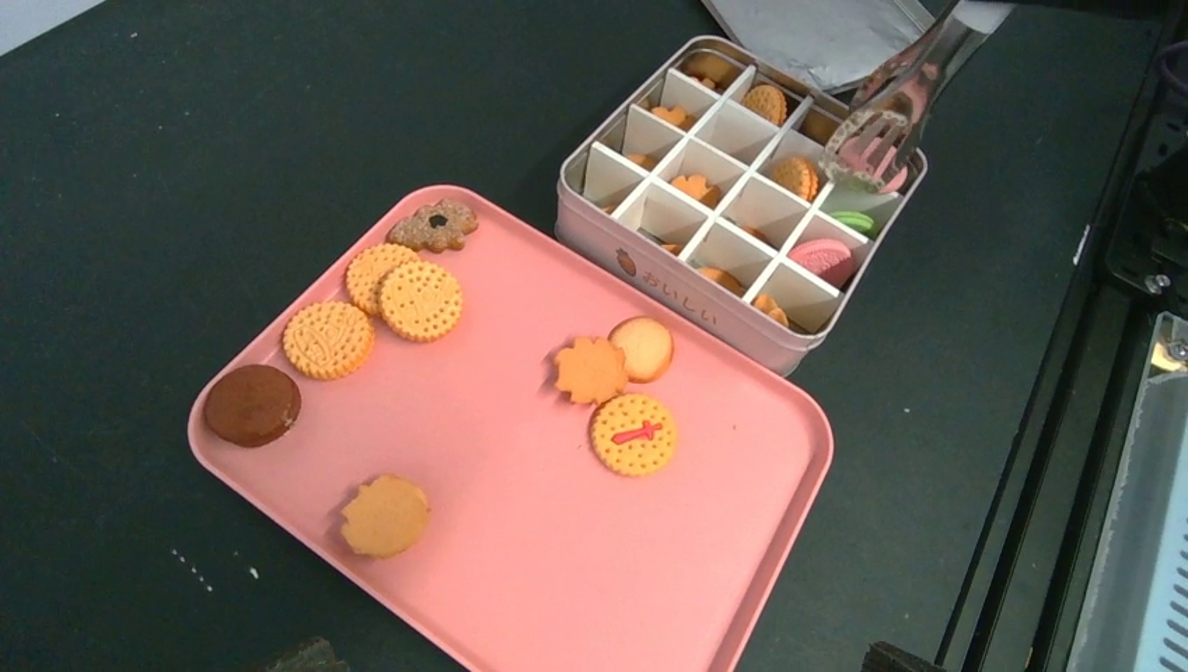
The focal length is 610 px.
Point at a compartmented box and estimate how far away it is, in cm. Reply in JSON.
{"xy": [699, 251], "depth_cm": 37.3}
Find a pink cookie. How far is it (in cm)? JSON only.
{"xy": [823, 255], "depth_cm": 36.0}
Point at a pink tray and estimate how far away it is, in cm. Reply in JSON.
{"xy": [579, 567], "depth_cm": 31.1}
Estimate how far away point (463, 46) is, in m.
0.473
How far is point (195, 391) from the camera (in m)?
0.334
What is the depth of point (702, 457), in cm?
34.4
